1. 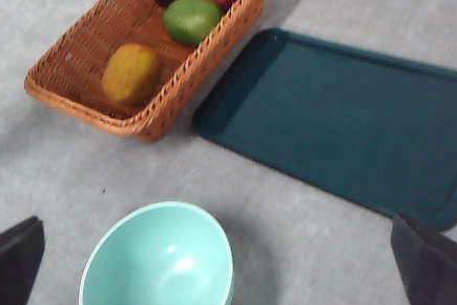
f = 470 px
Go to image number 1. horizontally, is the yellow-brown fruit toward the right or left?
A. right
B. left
B.

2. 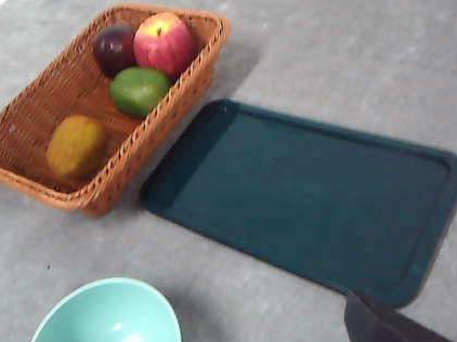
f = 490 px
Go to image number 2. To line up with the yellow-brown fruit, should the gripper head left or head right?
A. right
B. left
B.

